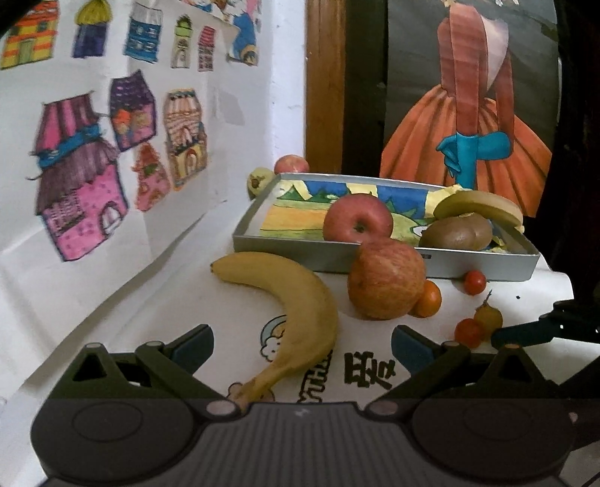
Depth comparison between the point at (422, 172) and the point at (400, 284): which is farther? The point at (422, 172)
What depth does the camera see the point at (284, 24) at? 16.3 inches
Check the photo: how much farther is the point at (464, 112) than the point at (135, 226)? 15.9 inches
